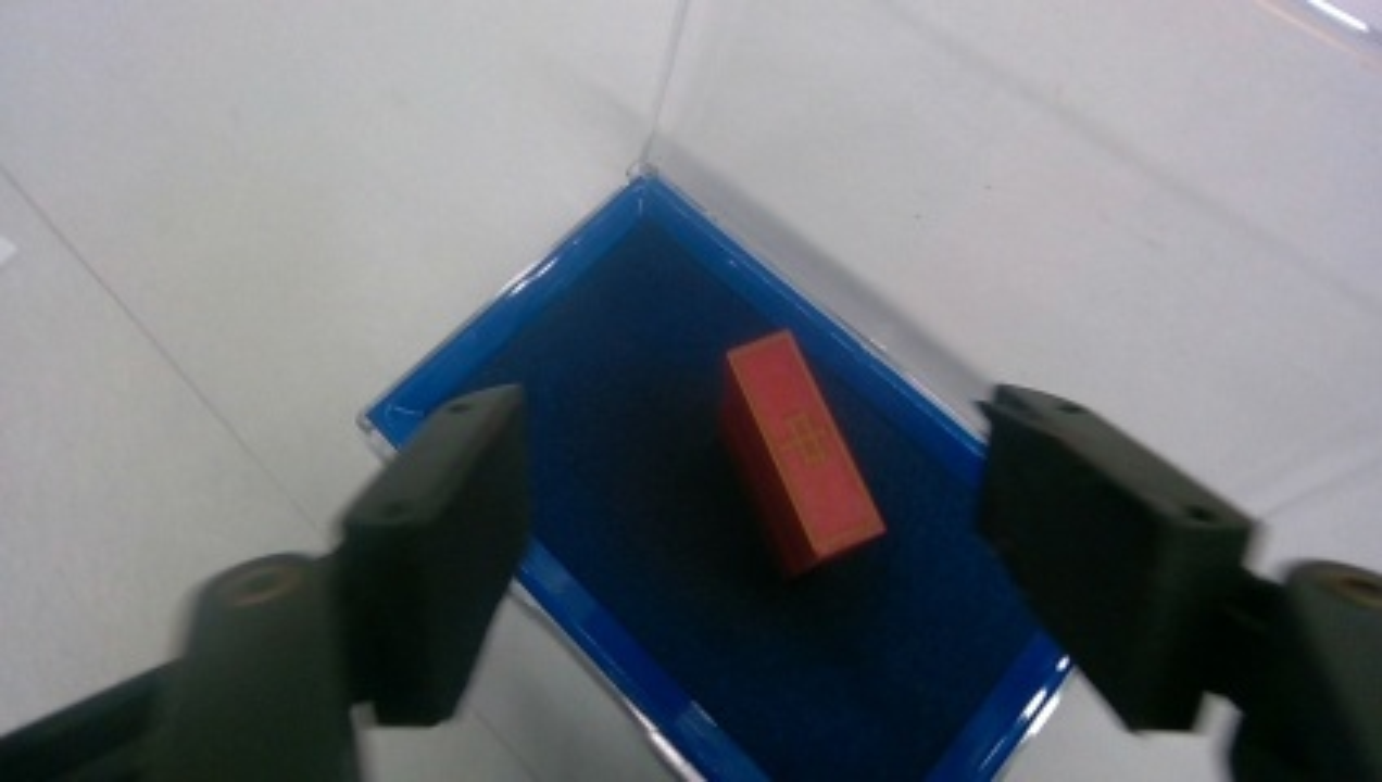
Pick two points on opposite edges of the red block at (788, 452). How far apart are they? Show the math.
Physical size ≈ 3.3 cm
Endpoints: (738, 346), (837, 555)
Size in the image = sqrt((837 - 738)^2 + (555 - 346)^2) = 231 px
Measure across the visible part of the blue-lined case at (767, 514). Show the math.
Physical size ≈ 8.3 cm
Endpoints: (597, 673), (908, 384)
Size in the image = sqrt((908 - 597)^2 + (673 - 384)^2) = 425 px
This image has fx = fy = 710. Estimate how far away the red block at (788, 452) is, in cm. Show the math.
Depth = focal length * physical size / size in the image = 710 * 3.3 / 231 = 10.1 cm
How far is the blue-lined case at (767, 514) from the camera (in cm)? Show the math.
Depth = focal length * physical size / size in the image = 710 * 8.3 / 425 = 13.9 cm
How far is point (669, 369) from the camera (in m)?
0.150
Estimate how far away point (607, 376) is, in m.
0.149
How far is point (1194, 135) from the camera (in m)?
0.186
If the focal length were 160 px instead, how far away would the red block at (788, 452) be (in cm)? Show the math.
Depth = focal length * physical size / size in the image = 160 * 3.3 / 231 = 2.3 cm
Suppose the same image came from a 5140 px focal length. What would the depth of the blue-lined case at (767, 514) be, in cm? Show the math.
Depth = focal length * physical size / size in the image = 5140 * 8.3 / 425 = 100.4 cm
